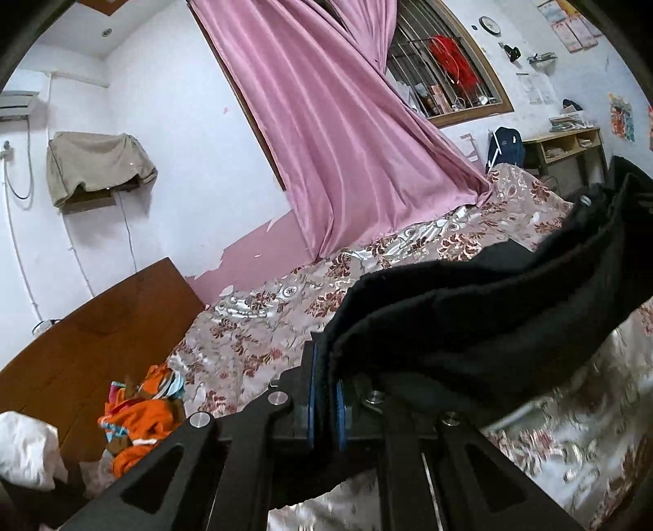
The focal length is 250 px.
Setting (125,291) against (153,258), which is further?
(153,258)

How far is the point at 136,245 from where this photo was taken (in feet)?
3.907

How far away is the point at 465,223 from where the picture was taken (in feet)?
3.229

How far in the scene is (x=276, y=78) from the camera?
1.009 m

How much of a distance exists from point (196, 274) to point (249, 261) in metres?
0.393

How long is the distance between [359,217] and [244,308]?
776 millimetres

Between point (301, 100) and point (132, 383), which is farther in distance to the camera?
point (301, 100)

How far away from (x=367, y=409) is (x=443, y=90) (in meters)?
1.842

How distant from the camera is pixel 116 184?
996 mm

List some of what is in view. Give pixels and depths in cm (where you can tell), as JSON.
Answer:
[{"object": "floral satin cover", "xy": [261, 323], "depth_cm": 103.9}, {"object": "white cloth", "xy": [25, 445]}, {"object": "wooden headboard", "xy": [82, 347]}, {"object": "black garment", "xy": [469, 311]}]

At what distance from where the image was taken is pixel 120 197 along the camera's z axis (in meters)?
1.139

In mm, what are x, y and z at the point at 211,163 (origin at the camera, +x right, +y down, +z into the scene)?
(-666, -726, 1282)

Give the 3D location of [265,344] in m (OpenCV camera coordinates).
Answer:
(-0.199, 0.205, 0.846)

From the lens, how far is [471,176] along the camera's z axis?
1.105 metres

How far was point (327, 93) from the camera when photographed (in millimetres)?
1064

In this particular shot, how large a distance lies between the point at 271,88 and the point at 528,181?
4.553 feet

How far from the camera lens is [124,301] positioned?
3.044ft

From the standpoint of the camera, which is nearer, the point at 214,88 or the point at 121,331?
the point at 121,331
